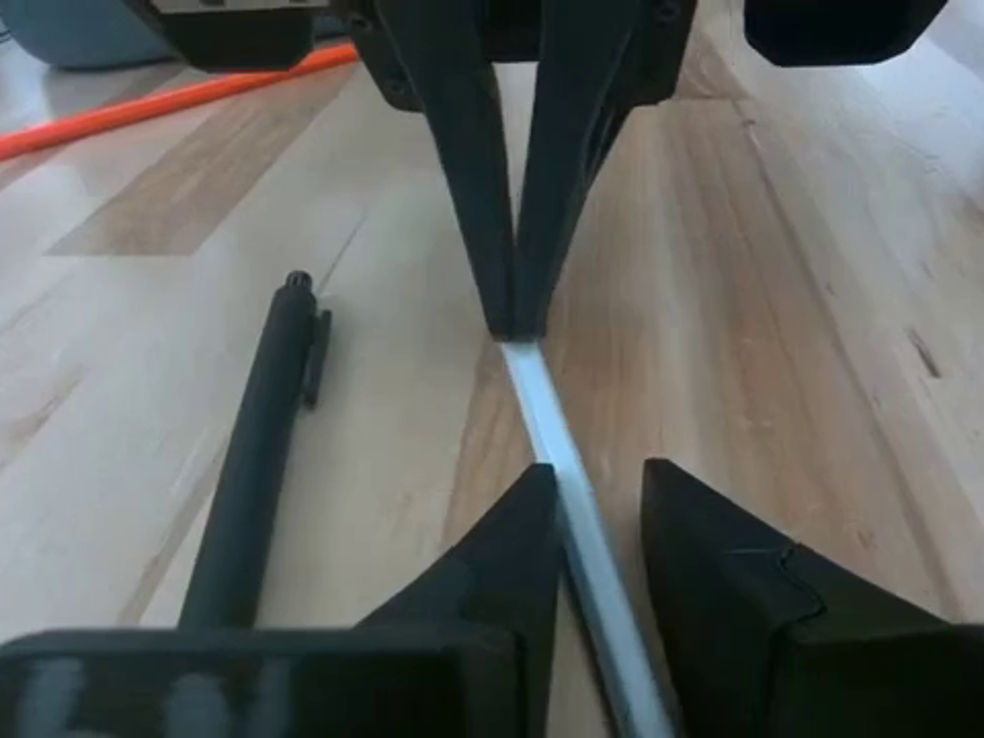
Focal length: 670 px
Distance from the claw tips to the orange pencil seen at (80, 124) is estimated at 269 millimetres.
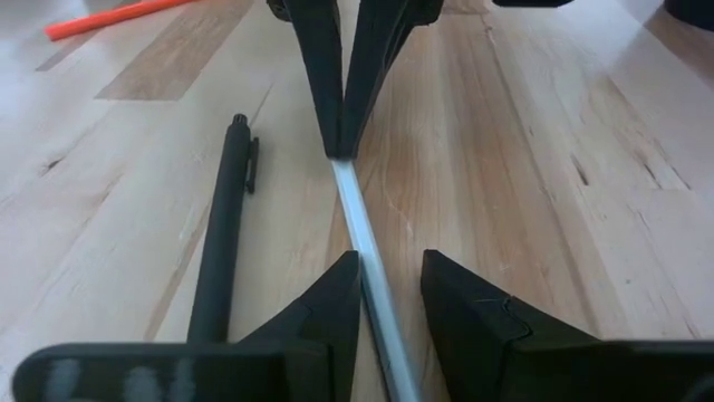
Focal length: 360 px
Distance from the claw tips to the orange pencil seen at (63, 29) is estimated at 234 millimetres.
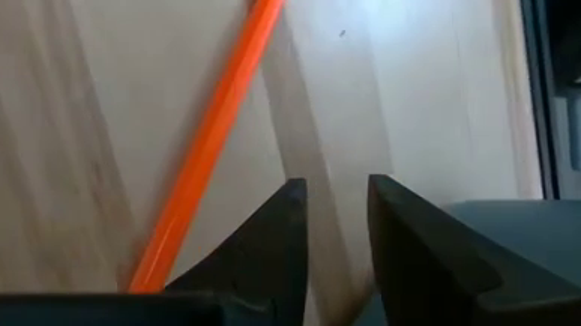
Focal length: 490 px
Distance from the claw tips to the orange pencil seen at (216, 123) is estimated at 37 millimetres.
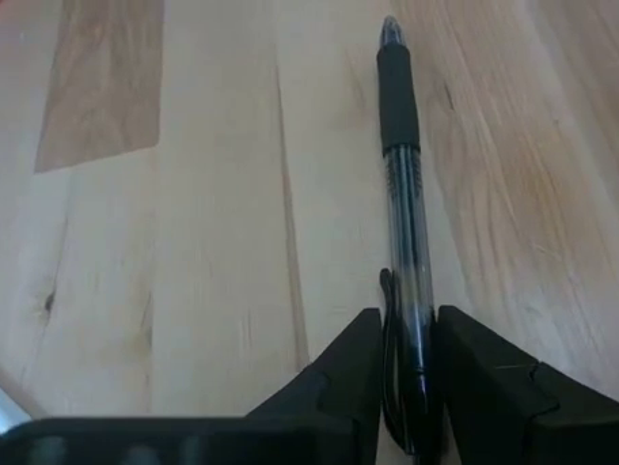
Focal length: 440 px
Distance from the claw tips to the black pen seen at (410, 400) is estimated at 20 millimetres.
